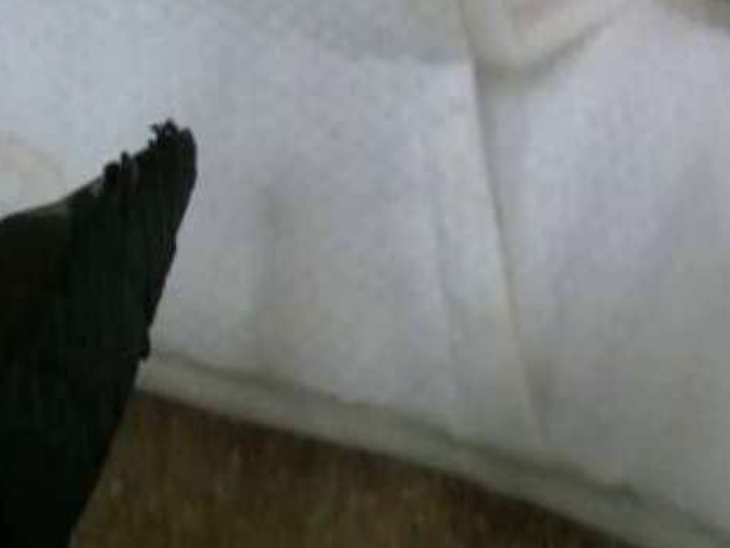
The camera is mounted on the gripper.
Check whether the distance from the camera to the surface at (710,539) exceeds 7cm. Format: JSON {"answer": true}
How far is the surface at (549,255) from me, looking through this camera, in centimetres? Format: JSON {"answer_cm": 14.9}
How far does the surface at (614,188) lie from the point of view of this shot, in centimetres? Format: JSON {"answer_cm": 14.9}
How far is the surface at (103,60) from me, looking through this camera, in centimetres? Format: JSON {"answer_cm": 15.8}
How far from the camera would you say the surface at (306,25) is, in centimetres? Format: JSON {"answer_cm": 14.9}
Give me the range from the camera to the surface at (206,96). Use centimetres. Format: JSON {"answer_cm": 15.5}
